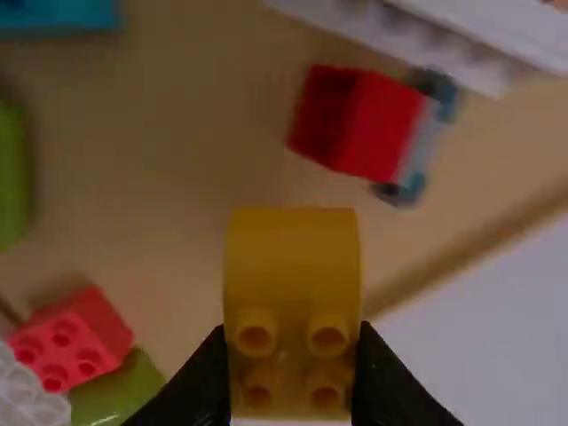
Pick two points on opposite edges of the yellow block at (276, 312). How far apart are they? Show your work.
Physical size ≈ 3.2 cm
Endpoints: (224, 312), (361, 314)
Size in the image = √((361 - 224)² + (314 - 312)²) = 137 px
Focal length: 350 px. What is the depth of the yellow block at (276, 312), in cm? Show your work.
Depth = focal length × physical size / size in the image = 350 × 3.2 / 137 = 8.2 cm
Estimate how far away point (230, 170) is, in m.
0.139
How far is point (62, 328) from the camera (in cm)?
13.4
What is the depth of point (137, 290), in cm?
15.3
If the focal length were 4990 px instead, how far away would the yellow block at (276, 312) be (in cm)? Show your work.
Depth = focal length × physical size / size in the image = 4990 × 3.2 / 137 = 116.6 cm
